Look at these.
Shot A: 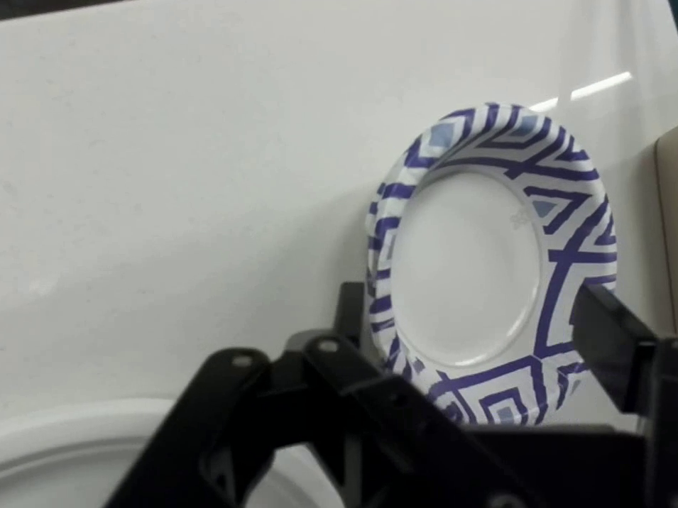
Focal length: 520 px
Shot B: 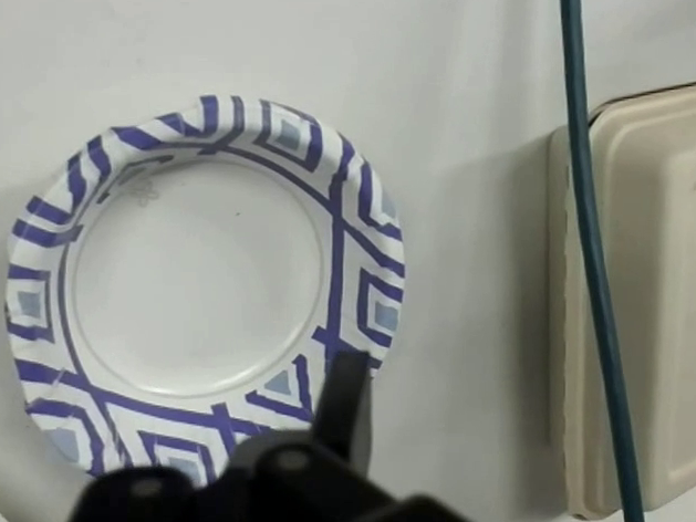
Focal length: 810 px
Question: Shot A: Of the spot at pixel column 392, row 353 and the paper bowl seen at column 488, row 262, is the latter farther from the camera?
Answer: Yes.

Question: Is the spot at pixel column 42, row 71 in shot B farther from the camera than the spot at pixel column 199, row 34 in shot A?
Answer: Yes.

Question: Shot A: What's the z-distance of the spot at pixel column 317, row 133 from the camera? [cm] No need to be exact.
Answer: 22

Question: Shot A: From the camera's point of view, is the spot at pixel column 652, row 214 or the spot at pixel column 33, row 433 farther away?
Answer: spot at pixel column 652, row 214

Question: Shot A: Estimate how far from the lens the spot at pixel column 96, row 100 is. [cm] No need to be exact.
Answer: 18

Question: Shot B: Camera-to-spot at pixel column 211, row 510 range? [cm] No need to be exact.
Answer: 11

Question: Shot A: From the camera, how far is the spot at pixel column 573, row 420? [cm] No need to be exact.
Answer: 31

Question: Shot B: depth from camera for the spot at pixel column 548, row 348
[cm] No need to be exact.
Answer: 43

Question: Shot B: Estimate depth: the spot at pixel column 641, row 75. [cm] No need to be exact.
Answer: 41

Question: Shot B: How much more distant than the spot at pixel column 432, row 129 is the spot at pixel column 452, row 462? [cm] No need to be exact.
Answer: 7

